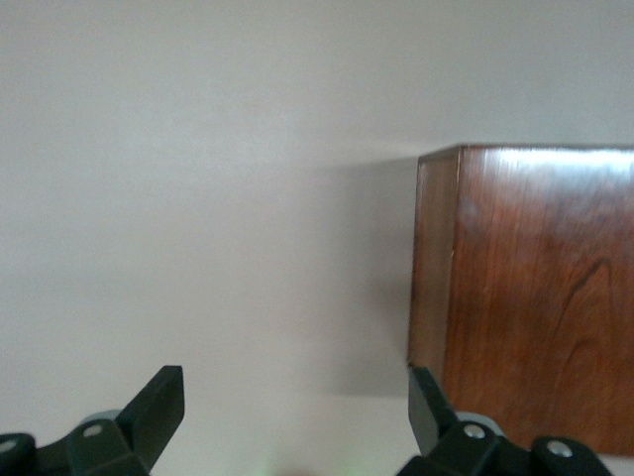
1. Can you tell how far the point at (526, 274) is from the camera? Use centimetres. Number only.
40.5
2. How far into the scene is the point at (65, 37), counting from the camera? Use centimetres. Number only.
59.8
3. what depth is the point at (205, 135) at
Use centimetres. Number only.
61.1
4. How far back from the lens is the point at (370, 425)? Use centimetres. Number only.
67.1
